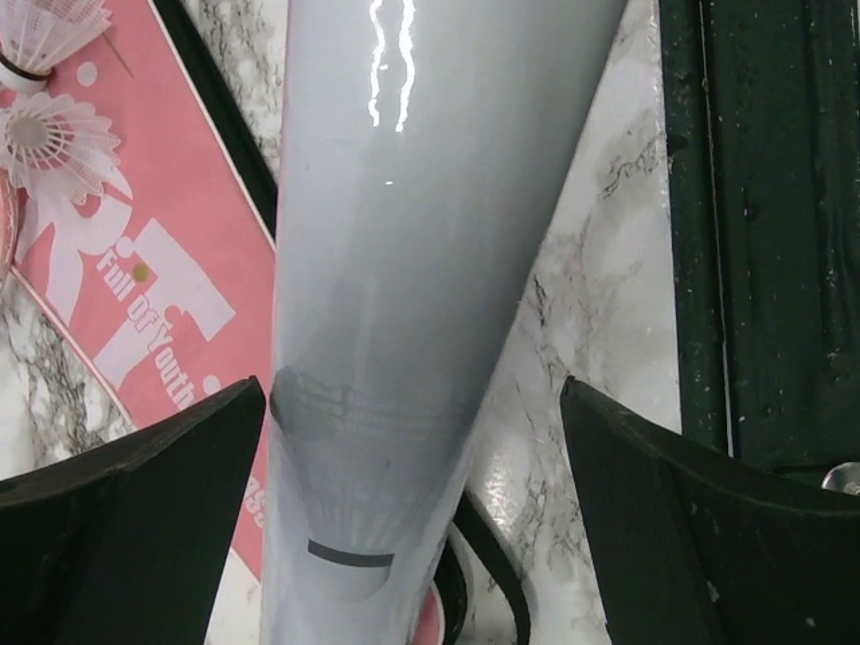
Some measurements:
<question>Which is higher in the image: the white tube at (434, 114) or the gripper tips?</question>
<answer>The white tube at (434, 114)</answer>
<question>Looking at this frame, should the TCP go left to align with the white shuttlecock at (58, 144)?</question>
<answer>Yes</answer>
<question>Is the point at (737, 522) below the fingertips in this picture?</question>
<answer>Yes</answer>
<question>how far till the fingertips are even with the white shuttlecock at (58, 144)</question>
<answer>Approx. 8.9 in</answer>
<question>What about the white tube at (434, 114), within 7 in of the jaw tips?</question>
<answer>Yes</answer>
